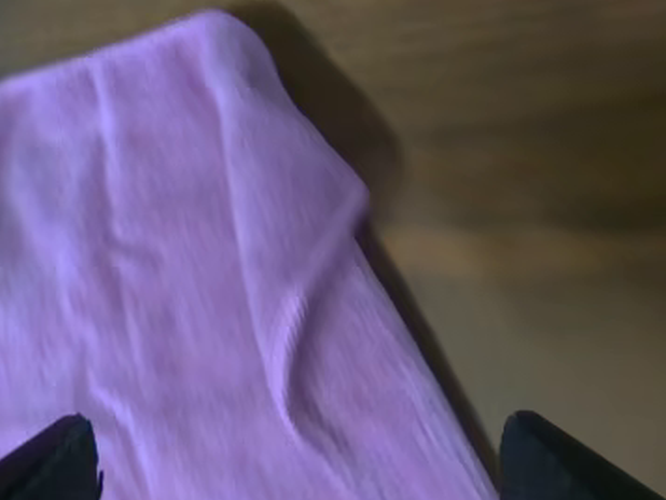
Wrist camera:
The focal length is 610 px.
depth from camera for the spot at x=476, y=497 -> 0.178 m
Depth check: which is nearer the camera, the spot at x=75, y=88 or the spot at x=459, y=351? -> the spot at x=459, y=351
Range to the spot at x=368, y=444? -> 0.191 m
